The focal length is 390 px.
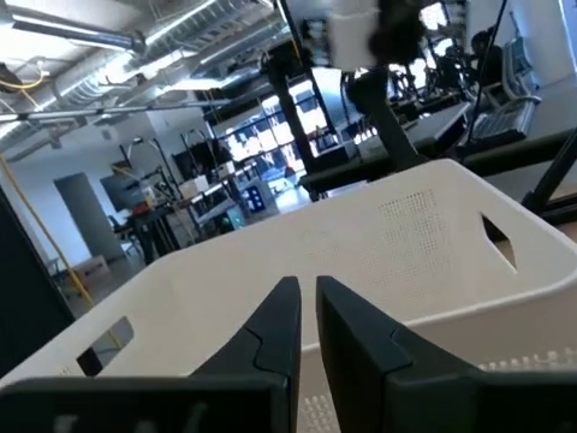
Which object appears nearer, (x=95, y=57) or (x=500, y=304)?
(x=500, y=304)

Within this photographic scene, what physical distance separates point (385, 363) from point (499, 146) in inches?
45.95

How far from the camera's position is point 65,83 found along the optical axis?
423.0 centimetres

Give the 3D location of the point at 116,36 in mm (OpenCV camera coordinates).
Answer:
(-1667, -1735, 3661)

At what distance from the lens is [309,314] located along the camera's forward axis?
48.0 cm

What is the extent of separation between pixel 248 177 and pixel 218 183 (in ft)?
1.363

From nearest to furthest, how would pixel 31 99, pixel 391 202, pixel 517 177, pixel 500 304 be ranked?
pixel 500 304, pixel 391 202, pixel 517 177, pixel 31 99

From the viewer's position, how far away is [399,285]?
453 mm

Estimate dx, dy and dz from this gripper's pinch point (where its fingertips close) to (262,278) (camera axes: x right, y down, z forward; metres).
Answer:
(-0.037, 0.057, 0.372)

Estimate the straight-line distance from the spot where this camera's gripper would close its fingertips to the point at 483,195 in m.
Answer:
0.233

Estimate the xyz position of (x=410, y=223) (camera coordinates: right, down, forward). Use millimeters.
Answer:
(135, 7, 439)

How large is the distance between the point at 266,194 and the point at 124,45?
2.377 metres

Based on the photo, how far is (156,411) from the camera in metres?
0.035

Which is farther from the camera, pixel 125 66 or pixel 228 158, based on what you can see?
pixel 228 158

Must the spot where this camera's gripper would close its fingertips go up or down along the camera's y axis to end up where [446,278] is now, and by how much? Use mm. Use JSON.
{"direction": "down", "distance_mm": 49}

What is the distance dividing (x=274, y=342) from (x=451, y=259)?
0.409 metres

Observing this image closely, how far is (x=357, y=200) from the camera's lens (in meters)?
0.447

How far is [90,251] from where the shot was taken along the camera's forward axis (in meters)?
4.843

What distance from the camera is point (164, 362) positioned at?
435 mm

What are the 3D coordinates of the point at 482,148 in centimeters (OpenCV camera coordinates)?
(53.3, -18.7, 109.8)

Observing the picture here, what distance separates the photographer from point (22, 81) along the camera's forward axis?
3.973 m

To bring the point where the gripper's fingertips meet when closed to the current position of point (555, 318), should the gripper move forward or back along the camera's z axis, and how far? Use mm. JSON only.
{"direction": "forward", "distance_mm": 38}

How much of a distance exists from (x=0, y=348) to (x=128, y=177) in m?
3.009

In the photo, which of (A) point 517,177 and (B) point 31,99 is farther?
(B) point 31,99

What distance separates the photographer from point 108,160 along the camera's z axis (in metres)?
5.085

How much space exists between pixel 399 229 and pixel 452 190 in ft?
0.233

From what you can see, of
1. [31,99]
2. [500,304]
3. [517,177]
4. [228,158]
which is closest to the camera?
[500,304]
